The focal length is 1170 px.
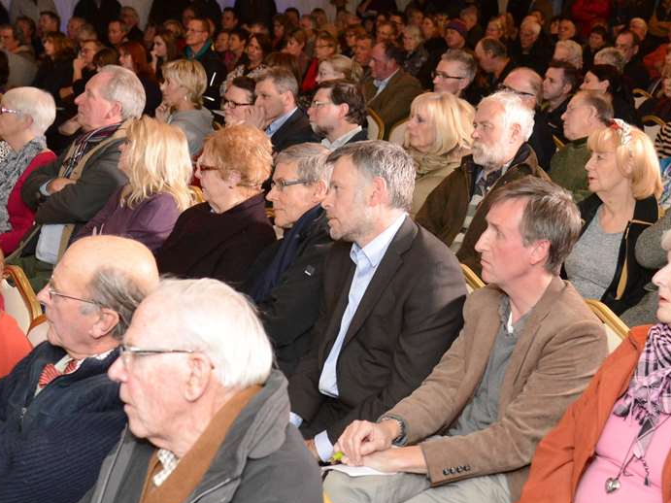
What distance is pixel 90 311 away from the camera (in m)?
2.29

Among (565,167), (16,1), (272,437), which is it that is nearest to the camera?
(272,437)

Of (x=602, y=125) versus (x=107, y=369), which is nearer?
(x=107, y=369)

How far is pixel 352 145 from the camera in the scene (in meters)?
3.07

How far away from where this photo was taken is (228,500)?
5.74 feet

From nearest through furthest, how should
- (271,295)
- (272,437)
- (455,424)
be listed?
(272,437)
(455,424)
(271,295)

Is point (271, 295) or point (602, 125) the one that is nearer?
point (271, 295)

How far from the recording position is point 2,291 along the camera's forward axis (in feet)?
9.63

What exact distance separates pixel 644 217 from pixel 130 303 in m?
2.03

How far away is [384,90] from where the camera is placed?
24.9 feet

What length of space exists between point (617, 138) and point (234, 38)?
22.3ft

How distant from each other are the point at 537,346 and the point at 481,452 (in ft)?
0.89

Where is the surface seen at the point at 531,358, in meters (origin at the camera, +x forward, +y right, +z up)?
(2.64, 0.45, -0.24)

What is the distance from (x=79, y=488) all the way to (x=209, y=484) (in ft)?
1.68

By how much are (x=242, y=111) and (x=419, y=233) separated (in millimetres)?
2761

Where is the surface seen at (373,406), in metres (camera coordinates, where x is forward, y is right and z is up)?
(2.92, 0.10, -0.39)

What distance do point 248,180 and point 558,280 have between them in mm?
1372

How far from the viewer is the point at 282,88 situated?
222 inches

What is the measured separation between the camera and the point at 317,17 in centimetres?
1171

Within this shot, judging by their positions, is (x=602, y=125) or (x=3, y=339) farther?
(x=602, y=125)

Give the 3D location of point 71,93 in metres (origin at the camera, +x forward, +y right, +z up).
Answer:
(8.85, -1.98, 1.18)

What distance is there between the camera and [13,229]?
484 centimetres

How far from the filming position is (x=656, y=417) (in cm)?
232
